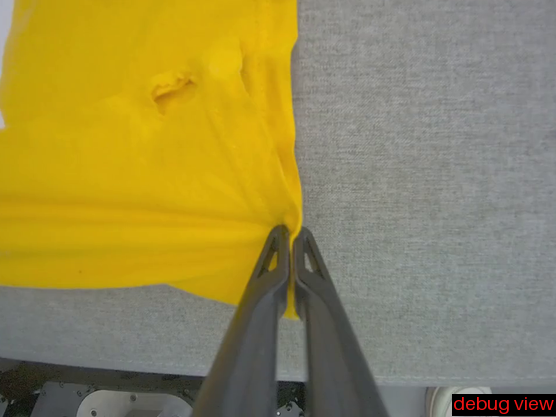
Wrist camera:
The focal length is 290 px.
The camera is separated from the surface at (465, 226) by 0.113 meters.
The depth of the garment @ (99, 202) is 0.129 meters.
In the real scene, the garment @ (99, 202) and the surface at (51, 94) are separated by 0.057 meters, point to point.
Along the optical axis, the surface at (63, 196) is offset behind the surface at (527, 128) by 0.020 meters.
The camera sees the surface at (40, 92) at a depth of 0.131 meters.
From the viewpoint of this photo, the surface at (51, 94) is 0.130 meters away.
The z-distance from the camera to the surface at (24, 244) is 0.137 meters.
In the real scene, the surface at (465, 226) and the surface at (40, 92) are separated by 0.198 meters, point to point.
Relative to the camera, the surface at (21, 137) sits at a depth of 0.130 meters.
